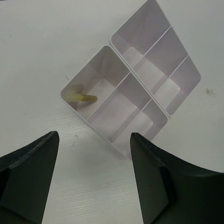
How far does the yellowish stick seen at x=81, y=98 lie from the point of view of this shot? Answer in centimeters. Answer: 27.7 cm.
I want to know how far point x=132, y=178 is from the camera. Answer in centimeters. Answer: 35.2 cm.
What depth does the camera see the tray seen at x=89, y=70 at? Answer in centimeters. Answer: 26.1 cm.
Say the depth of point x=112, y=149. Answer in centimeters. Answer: 35.6 cm.
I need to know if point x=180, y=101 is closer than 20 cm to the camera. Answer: No.
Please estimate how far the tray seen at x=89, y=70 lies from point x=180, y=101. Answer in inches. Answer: 6.8 in.
